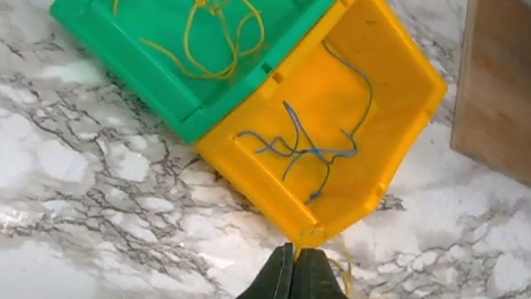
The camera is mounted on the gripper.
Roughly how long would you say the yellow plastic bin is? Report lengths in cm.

18.3 cm

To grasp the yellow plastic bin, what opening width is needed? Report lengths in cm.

11.8 cm

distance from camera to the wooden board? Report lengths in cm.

61.1 cm

